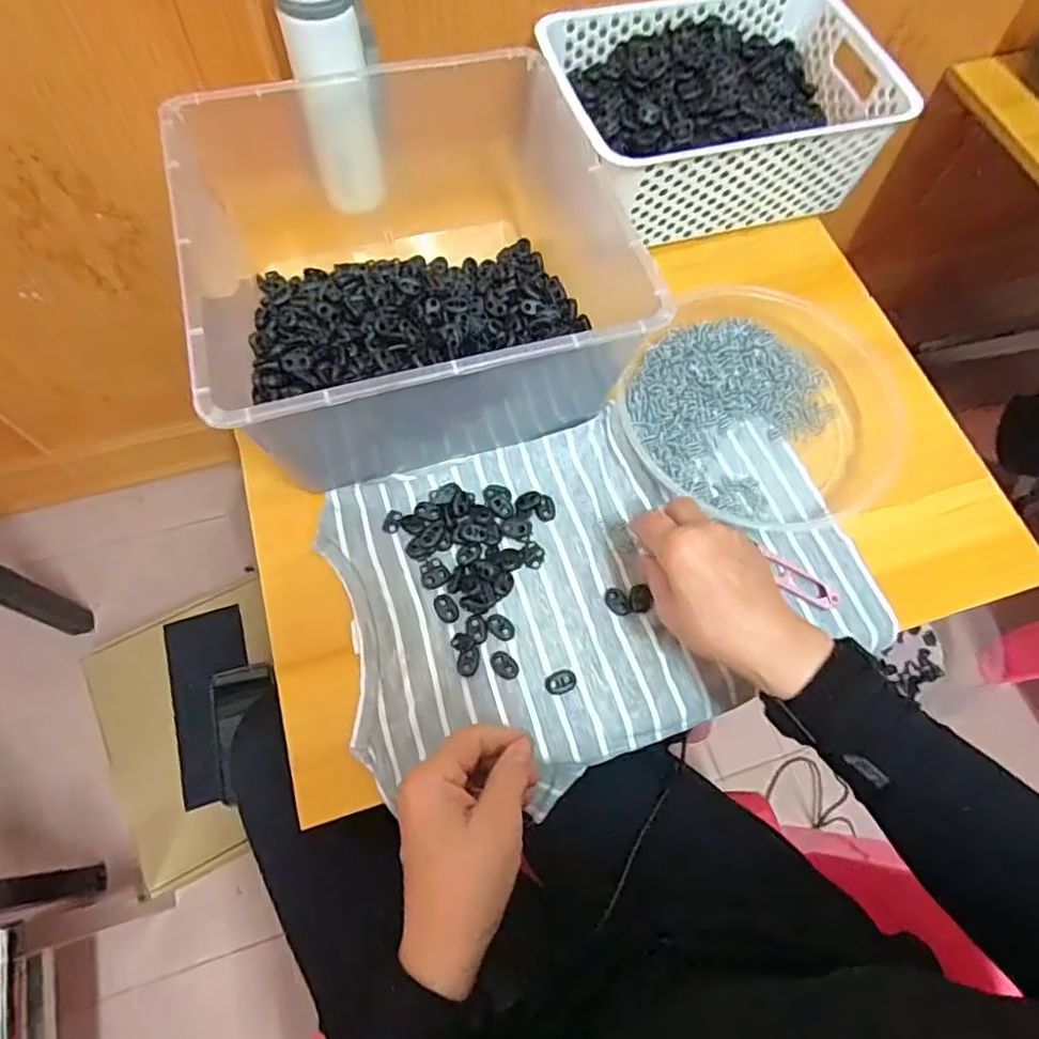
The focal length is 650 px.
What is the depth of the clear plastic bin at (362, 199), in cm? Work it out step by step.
Endpoints: (185, 351), (661, 276)
Actual span ≈ 39.1 cm
Apparent span = √((661 − 185)² + (351 − 276)²) = 482 px
Depth = focal length × actual span / apparent span = 650 × 39.1 / 482 = 52.7 cm
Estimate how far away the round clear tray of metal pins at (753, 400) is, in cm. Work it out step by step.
Endpoints: (619, 405), (903, 405)
Actual span ≈ 23.4 cm
Apparent span = 903 − 619 = 284 px
Depth = focal length × actual span / apparent span = 650 × 23.4 / 284 = 53.6 cm
